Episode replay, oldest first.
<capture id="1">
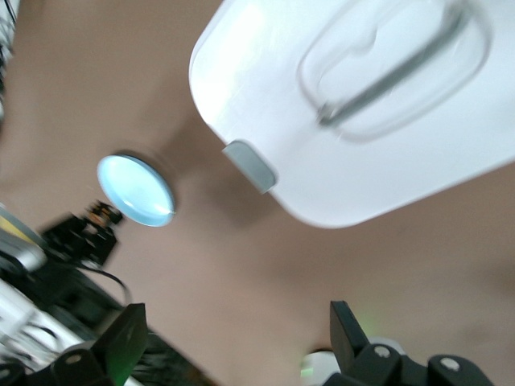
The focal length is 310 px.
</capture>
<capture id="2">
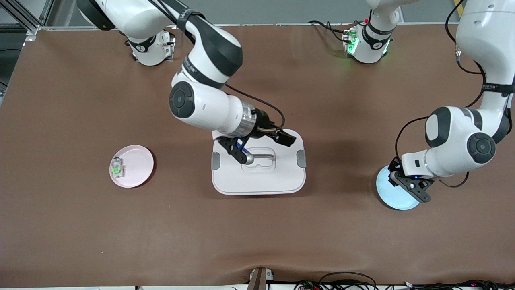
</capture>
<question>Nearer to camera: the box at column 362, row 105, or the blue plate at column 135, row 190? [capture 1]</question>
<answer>box</answer>
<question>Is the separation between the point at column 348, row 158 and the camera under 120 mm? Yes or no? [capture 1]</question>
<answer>no</answer>
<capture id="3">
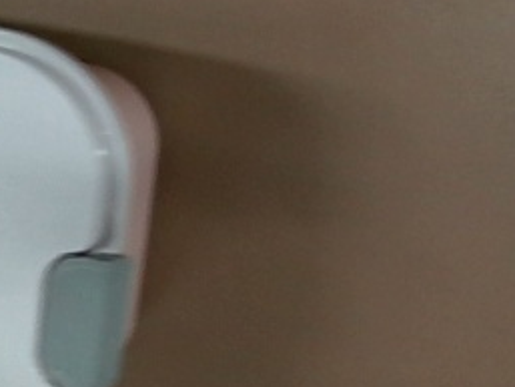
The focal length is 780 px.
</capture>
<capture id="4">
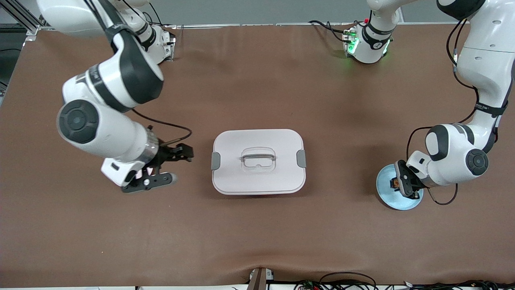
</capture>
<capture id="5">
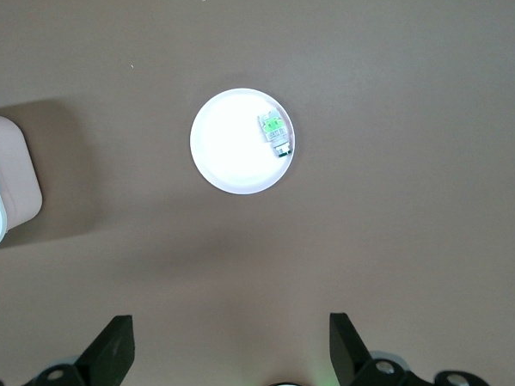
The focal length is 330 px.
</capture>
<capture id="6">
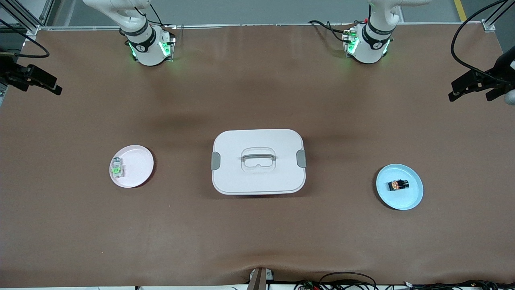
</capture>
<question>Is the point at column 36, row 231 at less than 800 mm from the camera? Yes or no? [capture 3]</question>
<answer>yes</answer>
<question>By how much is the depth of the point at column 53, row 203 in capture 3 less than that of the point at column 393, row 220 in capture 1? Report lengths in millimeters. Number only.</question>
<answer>151</answer>
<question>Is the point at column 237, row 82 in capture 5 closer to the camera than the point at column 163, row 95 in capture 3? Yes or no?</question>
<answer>no</answer>
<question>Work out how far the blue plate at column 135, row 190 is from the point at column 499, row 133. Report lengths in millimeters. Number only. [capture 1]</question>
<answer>648</answer>
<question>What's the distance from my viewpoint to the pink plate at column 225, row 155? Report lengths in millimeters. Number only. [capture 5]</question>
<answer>603</answer>
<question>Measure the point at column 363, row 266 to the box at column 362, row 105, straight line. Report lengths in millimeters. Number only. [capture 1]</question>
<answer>390</answer>
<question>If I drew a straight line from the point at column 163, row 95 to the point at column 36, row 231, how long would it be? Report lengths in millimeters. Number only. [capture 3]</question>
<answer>163</answer>
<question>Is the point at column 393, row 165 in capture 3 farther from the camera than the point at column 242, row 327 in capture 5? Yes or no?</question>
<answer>no</answer>
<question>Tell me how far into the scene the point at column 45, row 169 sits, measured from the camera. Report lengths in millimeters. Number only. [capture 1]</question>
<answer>799</answer>
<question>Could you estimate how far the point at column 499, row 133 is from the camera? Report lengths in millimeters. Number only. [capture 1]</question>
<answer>231</answer>
